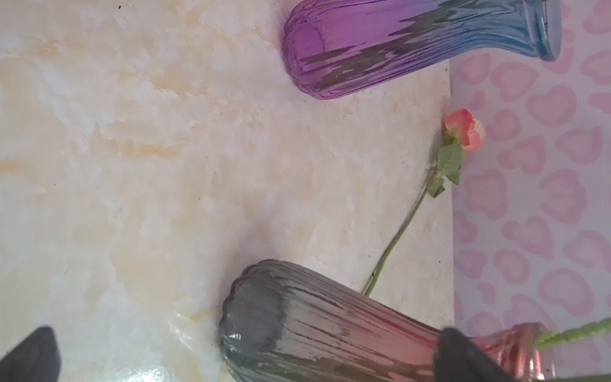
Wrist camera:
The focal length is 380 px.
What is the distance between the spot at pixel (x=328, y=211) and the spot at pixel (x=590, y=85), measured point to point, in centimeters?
56.3 cm
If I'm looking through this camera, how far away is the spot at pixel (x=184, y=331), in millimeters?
313 mm
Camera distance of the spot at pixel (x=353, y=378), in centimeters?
27.9 cm
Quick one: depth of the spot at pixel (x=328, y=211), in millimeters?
470 mm
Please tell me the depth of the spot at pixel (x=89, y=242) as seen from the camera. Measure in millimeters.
245 mm
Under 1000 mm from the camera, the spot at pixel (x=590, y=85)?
yes
